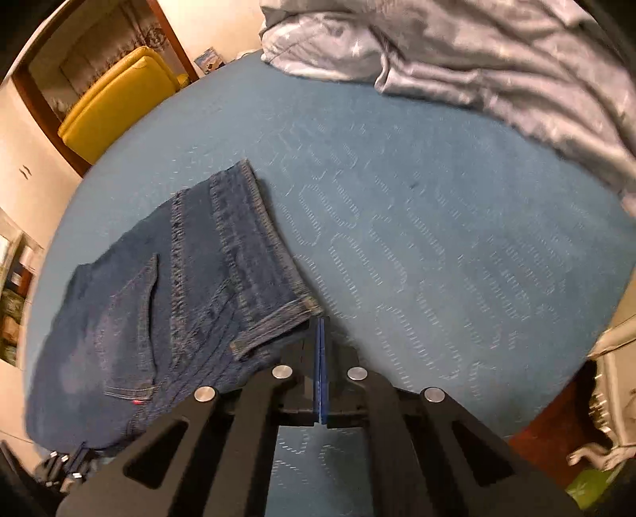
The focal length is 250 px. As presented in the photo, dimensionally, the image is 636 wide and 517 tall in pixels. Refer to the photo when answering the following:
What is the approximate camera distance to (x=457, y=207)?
17.0 centimetres

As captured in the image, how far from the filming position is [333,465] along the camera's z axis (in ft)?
0.345

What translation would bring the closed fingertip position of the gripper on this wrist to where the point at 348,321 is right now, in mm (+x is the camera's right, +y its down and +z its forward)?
(16, -2, 17)

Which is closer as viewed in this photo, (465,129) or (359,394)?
(359,394)

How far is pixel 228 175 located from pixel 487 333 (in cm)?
26.3

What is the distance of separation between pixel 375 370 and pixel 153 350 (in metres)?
0.169

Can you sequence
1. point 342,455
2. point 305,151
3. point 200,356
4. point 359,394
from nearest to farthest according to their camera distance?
point 359,394 → point 342,455 → point 200,356 → point 305,151

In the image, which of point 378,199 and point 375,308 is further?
point 378,199

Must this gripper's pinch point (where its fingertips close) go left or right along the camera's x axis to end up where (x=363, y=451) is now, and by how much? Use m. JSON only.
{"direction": "right", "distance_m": 0.023}

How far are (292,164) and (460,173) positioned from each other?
0.547 ft

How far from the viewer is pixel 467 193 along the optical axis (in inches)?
6.88

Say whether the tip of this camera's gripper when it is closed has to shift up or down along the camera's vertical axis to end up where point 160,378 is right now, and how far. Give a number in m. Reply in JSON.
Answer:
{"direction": "down", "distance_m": 0.051}

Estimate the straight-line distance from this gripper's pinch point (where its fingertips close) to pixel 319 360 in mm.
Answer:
42

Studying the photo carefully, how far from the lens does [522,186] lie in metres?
0.164

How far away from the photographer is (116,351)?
0.167 metres

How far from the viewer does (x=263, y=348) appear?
0.462ft

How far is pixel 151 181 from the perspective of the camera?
1.119ft

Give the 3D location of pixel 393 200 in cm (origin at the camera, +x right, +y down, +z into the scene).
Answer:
(5.9, -5.0, 18.6)

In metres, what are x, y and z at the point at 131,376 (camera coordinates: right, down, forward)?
(-0.163, 0.097, 0.150)

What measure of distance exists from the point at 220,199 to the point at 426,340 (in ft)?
0.682

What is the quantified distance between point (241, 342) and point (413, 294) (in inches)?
4.38

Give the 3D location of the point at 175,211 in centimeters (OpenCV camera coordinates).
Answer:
(-15.3, -5.5, 22.6)

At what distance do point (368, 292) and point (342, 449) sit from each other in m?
0.098

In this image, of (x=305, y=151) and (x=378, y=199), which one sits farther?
(x=305, y=151)

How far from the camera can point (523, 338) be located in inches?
4.36

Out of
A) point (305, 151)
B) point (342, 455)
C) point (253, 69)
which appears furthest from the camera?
point (253, 69)

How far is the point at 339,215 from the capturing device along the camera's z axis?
19.0cm
